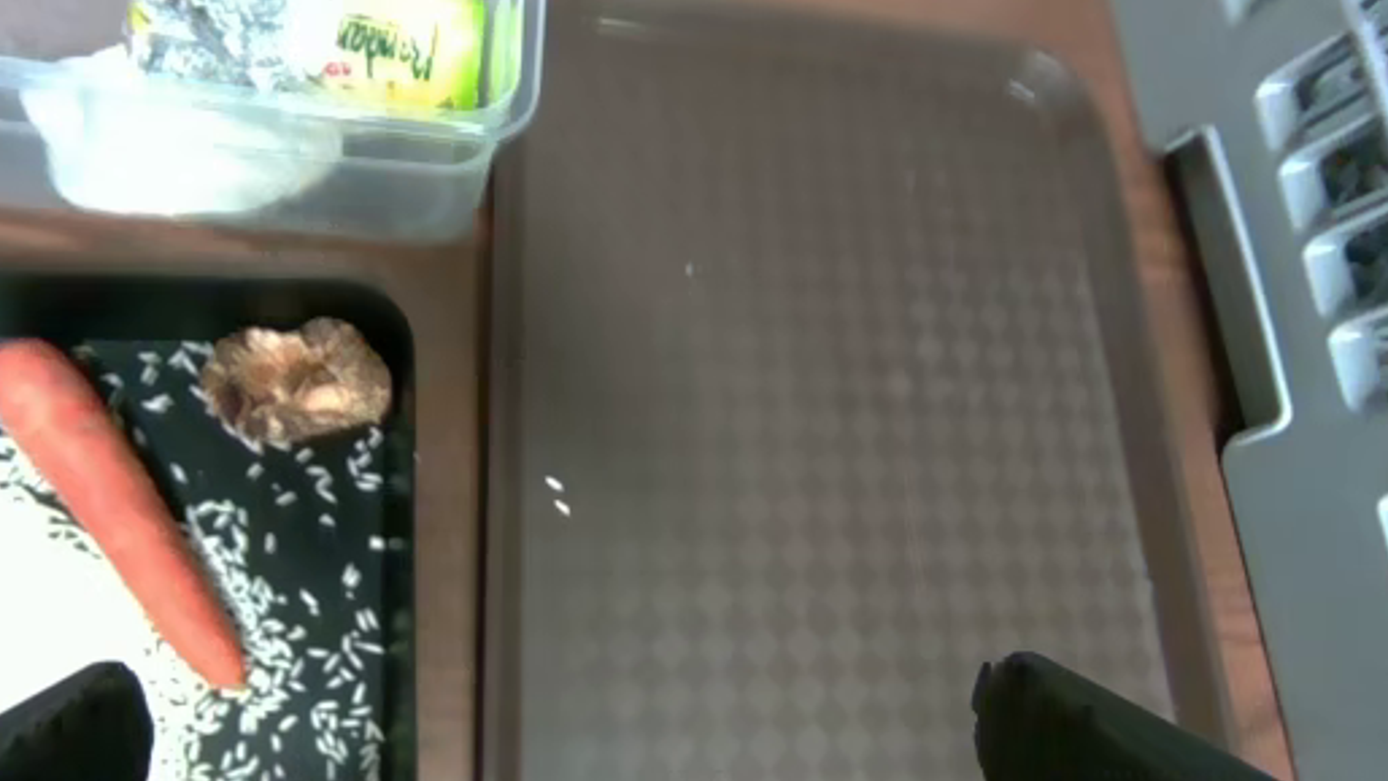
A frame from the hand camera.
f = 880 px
Query: Given that the black tray at (103,301) won't move, must the brown serving tray at (830,393) go left or right to reach it?
Result: Left.
Query: With the brown serving tray at (830,393) as the goal, is the required motion of the orange carrot to the left or to the right in the image?
Result: Right.
Query: Image-space vertical direction of the black tray at (103,301) relative to the orange carrot: up or down?
Result: Up.
